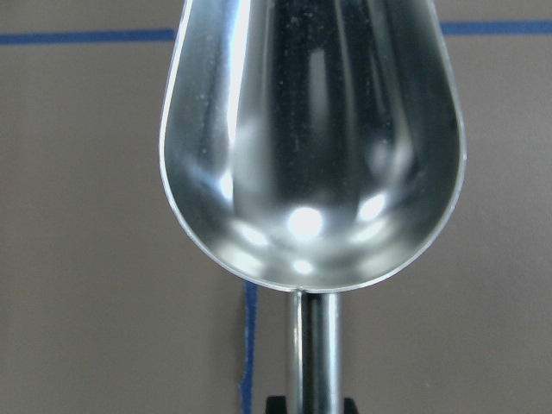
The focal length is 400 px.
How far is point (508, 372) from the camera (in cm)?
25.8
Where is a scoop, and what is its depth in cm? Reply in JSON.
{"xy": [313, 151], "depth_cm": 15.3}
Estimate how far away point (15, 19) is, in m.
0.33
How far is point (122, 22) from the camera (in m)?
0.32
